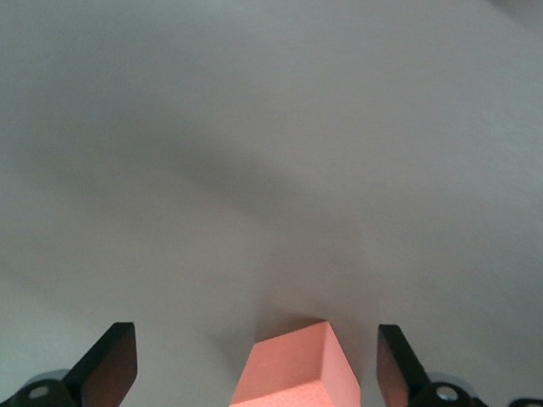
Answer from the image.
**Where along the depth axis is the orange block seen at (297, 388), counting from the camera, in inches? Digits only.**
8.8

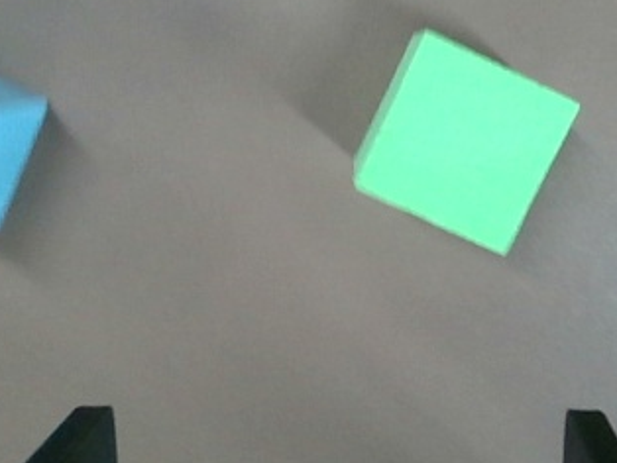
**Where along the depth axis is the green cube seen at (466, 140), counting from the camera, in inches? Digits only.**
10.2

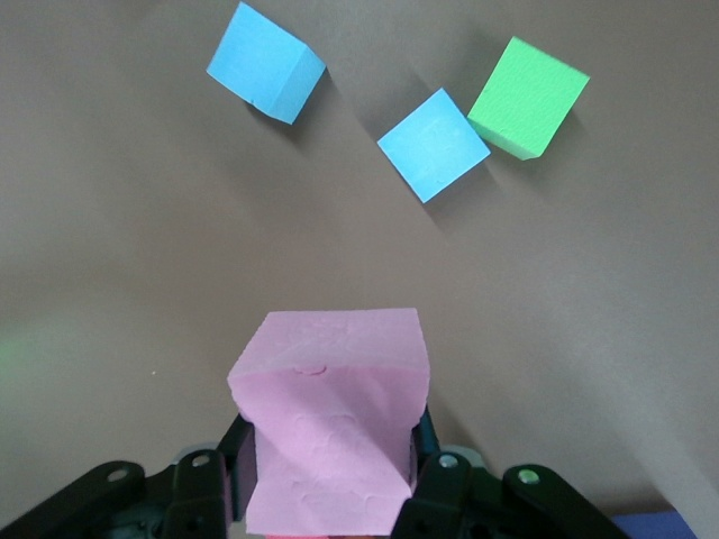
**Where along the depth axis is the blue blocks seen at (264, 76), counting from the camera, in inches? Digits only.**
13.1

